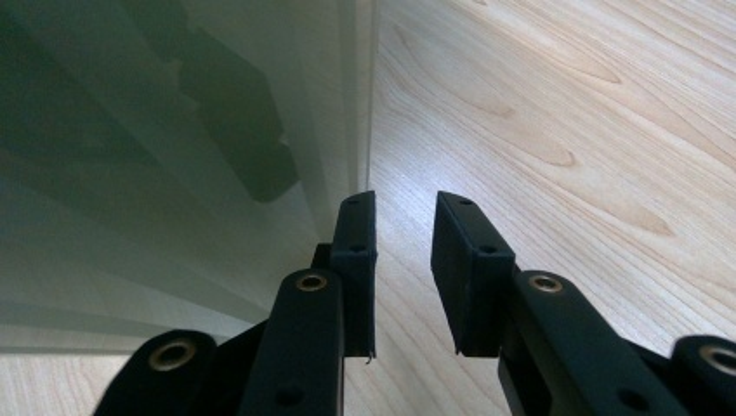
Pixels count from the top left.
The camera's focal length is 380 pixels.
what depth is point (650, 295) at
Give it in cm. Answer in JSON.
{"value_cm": 15.6}

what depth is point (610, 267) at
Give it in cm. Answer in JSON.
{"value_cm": 16.2}

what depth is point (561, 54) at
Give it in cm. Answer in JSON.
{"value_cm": 22.2}

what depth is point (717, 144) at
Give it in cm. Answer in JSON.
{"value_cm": 18.6}

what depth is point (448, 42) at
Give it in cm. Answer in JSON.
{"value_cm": 23.3}

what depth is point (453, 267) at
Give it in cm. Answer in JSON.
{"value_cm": 8.7}

